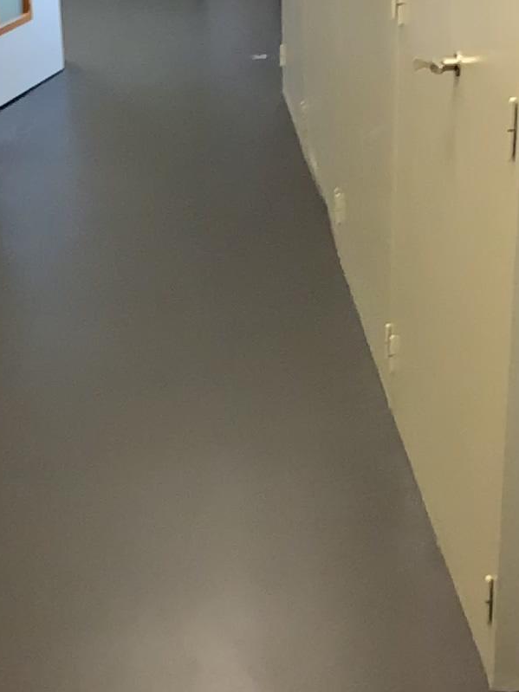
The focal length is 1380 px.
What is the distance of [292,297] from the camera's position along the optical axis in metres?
3.93

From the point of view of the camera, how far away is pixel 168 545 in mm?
2764

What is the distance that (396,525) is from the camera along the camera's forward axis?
2.82 meters

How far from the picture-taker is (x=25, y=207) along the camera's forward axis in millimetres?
4706

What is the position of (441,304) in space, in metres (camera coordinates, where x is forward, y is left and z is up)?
(2.57, -0.33, 0.08)

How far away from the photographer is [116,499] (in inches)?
115

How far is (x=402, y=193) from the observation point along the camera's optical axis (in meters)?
2.95

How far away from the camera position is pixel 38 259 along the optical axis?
4225 mm

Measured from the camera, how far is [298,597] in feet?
8.53

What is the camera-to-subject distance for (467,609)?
252 cm
